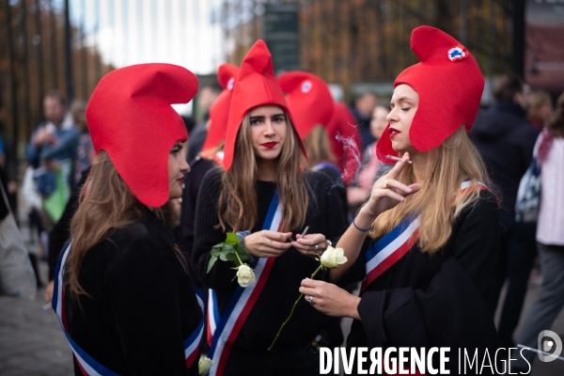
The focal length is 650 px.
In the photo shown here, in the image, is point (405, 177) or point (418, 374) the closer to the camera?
point (418, 374)

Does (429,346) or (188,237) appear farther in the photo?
(188,237)

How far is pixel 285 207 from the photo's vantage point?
2969 mm

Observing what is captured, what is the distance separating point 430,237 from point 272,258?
2.66 ft

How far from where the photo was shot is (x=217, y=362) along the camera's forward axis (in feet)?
9.67

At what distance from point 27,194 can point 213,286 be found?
614 centimetres

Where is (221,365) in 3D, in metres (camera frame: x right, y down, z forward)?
(-0.27, 0.80, 2.94)

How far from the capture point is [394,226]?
2541 mm

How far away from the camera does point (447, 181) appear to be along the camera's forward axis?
2480 millimetres

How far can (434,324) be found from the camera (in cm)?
225

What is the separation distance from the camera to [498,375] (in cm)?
239

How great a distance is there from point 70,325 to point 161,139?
0.69 metres

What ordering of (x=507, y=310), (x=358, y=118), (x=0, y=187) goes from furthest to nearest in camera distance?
(x=358, y=118) → (x=507, y=310) → (x=0, y=187)

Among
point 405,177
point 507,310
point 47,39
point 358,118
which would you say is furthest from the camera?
point 47,39

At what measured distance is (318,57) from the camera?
17.8m

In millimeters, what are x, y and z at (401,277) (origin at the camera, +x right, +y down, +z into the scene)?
(445, 333, 2412)

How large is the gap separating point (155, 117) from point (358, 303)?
1001 mm

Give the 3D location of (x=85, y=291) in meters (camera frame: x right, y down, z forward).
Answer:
(-0.62, 0.32, 2.03)

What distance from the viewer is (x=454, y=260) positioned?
2307 millimetres

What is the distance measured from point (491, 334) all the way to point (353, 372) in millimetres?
562

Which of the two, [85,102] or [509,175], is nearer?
[509,175]

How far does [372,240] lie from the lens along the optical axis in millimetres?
2623

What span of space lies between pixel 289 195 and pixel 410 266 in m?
0.78
